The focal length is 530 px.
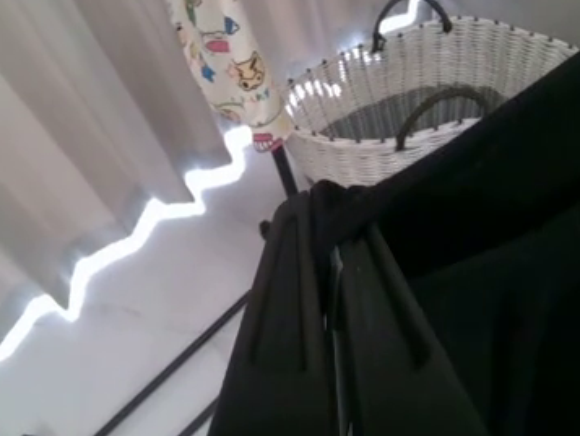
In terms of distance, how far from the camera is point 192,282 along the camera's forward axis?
1.274 m

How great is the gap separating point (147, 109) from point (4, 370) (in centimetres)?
69.9

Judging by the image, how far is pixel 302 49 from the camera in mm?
1573

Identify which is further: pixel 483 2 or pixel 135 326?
pixel 483 2

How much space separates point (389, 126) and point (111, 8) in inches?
25.06

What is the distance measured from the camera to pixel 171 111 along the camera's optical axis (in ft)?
4.240

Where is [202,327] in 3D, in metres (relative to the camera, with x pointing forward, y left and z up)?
(1.191, 0.200, -0.249)

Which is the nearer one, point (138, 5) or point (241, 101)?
point (241, 101)

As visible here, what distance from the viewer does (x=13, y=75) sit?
103.5cm

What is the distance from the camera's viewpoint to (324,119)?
1087 millimetres

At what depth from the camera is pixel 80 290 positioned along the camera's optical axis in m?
1.314

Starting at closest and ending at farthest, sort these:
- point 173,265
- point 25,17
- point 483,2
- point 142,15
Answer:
point 25,17 < point 142,15 < point 173,265 < point 483,2

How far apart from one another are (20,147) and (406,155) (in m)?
0.819

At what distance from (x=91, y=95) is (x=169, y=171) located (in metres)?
0.272

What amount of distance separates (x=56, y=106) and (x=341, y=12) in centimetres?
89.0

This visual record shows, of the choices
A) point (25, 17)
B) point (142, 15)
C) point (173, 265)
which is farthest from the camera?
point (173, 265)

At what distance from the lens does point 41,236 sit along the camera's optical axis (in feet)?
4.063

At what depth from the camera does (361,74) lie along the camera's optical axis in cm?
105.0

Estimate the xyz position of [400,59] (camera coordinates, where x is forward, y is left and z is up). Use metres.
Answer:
(1.039, -0.212, 0.307)

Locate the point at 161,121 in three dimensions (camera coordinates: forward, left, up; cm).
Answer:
(127.6, 31.3, 23.3)

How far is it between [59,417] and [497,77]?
113.2 cm

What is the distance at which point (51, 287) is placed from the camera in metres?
1.262

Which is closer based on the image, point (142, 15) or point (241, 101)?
point (241, 101)
